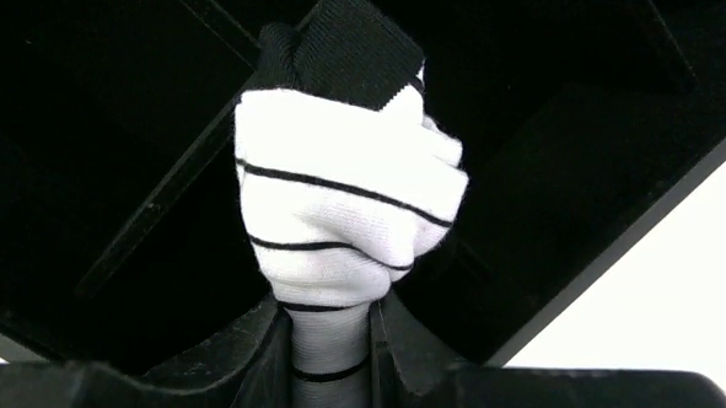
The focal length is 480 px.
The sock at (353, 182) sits 5.4 centimeters from the gripper's fingertips.
